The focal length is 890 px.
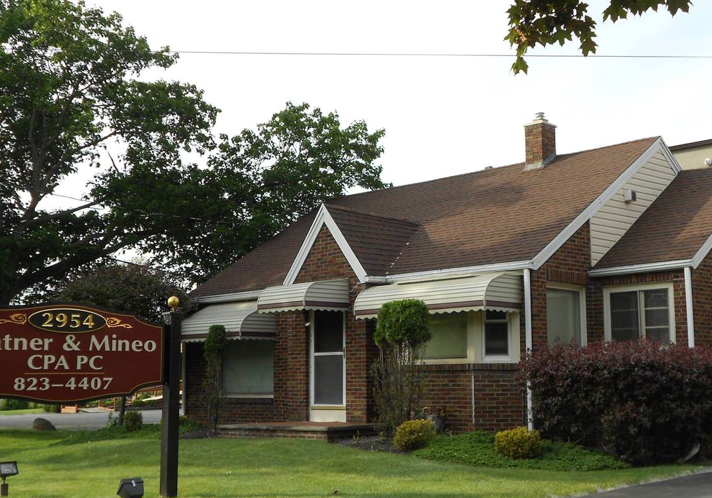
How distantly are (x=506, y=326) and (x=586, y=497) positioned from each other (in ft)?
20.2

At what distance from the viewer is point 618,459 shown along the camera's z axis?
1417 centimetres

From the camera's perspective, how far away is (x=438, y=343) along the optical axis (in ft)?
58.0

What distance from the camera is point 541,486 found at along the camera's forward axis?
1161 cm

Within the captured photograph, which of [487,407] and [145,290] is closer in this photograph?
[487,407]

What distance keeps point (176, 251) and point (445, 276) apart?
42.2 ft

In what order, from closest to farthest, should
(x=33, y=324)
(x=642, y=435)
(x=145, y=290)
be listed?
1. (x=33, y=324)
2. (x=642, y=435)
3. (x=145, y=290)

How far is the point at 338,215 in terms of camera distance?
63.3ft

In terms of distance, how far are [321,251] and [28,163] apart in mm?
12225

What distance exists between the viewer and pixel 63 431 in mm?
27681

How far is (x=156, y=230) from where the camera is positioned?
1063 inches

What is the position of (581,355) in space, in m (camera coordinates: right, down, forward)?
(3.71, 1.76, 14.67)

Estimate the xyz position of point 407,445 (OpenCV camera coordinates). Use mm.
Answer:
(883, 3390, 15361)

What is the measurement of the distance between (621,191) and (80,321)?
12410mm

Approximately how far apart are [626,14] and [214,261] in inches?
840

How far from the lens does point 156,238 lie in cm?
2785

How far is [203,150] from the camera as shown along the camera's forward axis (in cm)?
2842

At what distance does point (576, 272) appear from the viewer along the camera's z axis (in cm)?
1769

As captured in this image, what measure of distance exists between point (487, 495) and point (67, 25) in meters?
20.9

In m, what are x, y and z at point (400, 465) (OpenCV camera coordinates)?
(0.68, 3.33, 13.70)

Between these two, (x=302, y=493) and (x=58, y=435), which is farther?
(x=58, y=435)

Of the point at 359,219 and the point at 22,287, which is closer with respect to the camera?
the point at 359,219

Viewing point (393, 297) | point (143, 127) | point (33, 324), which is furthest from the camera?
point (143, 127)
